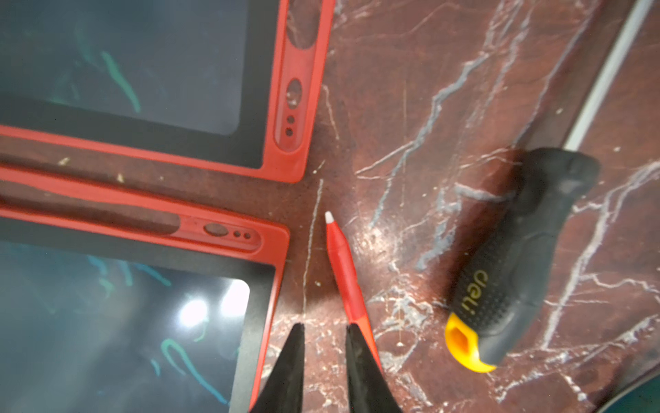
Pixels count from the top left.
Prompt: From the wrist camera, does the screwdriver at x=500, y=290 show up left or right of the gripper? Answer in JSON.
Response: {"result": "right"}

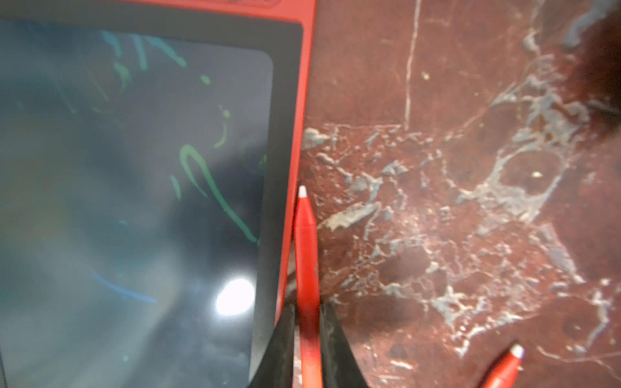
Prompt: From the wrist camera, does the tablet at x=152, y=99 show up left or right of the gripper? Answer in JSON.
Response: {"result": "left"}

